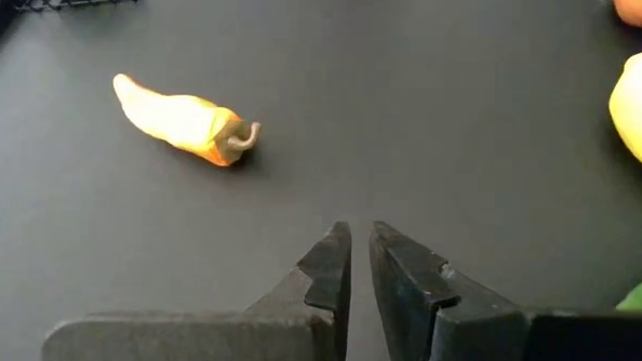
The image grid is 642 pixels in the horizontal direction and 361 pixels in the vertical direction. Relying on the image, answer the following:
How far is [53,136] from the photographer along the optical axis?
0.921 ft

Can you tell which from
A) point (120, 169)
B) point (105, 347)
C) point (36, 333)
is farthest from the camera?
point (120, 169)

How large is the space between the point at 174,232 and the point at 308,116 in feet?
0.368

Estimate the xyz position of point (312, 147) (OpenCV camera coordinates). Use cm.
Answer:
(-0.5, -2.1, 22.2)

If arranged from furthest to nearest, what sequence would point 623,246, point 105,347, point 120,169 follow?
point 120,169, point 623,246, point 105,347

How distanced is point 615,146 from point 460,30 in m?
0.122

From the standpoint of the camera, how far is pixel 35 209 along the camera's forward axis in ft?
0.807

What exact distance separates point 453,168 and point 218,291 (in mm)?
146

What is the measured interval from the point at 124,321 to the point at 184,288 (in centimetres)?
17.4

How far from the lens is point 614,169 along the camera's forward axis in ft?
0.580

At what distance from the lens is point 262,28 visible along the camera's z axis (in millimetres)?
292

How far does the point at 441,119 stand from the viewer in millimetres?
212

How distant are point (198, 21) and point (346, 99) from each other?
0.577 feet

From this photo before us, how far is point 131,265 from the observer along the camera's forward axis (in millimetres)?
208

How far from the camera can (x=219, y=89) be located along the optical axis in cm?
26.6

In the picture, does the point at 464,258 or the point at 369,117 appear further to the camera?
the point at 369,117

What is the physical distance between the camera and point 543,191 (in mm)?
179

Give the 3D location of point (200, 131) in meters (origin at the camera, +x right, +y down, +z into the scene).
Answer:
(-0.070, -0.029, 0.205)

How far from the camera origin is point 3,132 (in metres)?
0.296

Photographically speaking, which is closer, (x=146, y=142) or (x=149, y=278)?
(x=149, y=278)

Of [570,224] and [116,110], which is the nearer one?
[570,224]

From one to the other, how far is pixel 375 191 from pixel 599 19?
0.619ft

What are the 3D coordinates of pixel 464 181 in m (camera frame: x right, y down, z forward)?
(0.078, 0.000, 0.190)
